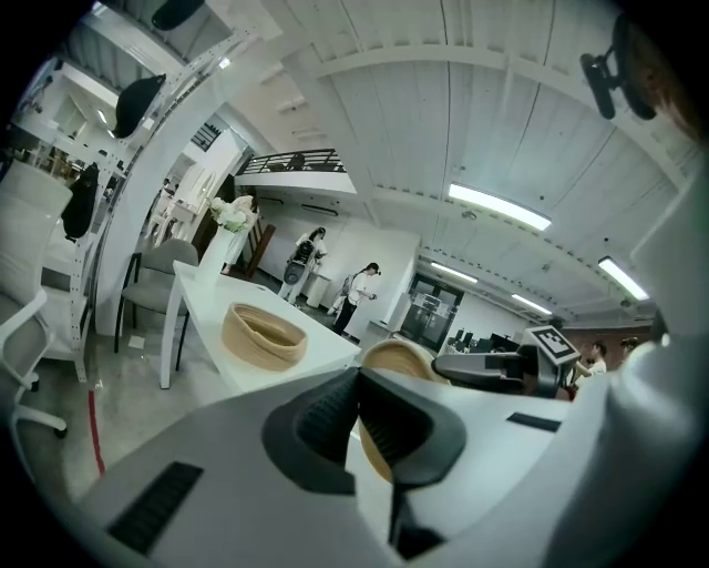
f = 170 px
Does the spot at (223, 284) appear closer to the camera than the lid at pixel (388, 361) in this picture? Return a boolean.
false
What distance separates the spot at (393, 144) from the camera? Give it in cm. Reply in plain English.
Approximately 171 cm.
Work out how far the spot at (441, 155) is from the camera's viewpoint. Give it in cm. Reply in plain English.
154 cm.
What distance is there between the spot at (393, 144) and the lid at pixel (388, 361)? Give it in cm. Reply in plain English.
That's roughly 242 cm.
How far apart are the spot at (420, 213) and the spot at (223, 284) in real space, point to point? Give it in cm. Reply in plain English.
Close to 319 cm.
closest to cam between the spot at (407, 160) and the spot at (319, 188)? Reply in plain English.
the spot at (407, 160)
